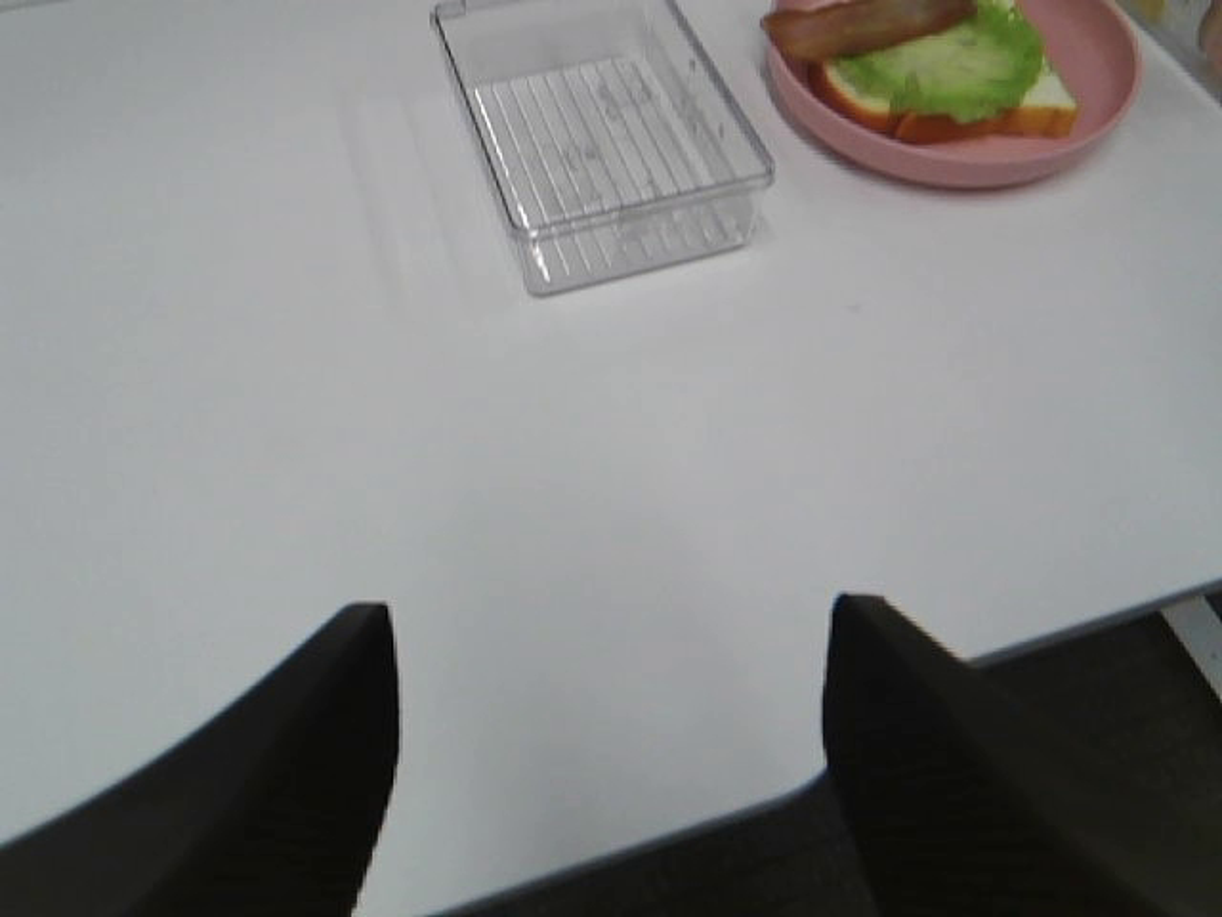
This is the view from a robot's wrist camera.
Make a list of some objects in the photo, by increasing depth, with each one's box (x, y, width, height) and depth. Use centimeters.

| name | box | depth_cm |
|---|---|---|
| bread slice | [808, 55, 271, 88] | 52.1 |
| green lettuce leaf | [832, 0, 212, 124] | 53.4 |
| clear plastic basket | [433, 0, 340, 294] | 54.0 |
| pink plate | [768, 0, 372, 187] | 55.8 |

